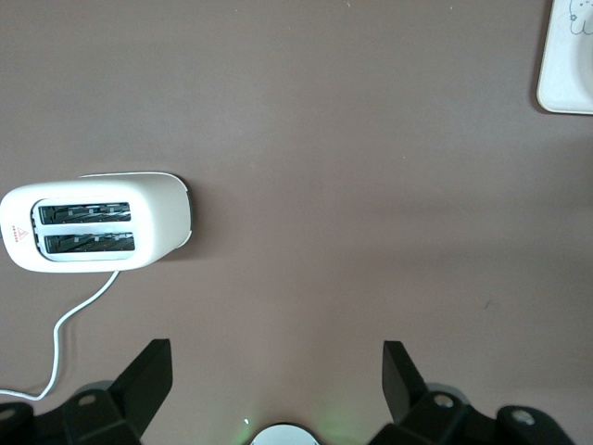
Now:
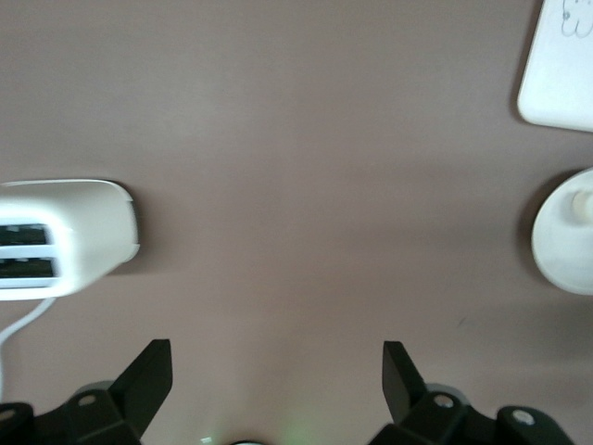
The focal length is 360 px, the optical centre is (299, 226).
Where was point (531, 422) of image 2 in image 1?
on the gripper
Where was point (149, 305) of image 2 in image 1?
[198, 289]
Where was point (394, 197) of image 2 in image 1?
[423, 187]
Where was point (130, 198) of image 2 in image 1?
[186, 189]
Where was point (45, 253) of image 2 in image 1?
[123, 229]
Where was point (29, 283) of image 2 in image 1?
[105, 257]
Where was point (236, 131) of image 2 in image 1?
[282, 128]
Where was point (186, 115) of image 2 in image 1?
[239, 115]
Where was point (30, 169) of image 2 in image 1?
[98, 164]
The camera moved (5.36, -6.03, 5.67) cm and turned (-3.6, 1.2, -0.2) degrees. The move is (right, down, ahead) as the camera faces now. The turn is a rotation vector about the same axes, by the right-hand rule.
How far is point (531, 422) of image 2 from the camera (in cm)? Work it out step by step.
Same point in image 1: it moves with the camera, so can't triangulate
Depth by eye ≈ 9.3 cm
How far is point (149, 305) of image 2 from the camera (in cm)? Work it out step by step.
Same point in image 1: (198, 289)
Lens distortion: small
Without the rotation = (198, 289) rotated by (3.6, -1.2, 0.2) degrees = (191, 266)
Shift in x = 191 - 149 = 42 px
Pixels from centre = 191 - 299 = -108 px
Depth = (focal length × move right - pixels from centre × move ahead) / shift = (360 × 5.36 - (-108) × 5.67) / 42 = (1929.6 - (-612.36)) / 42 = 2541.96 / 42 = 60.5 cm
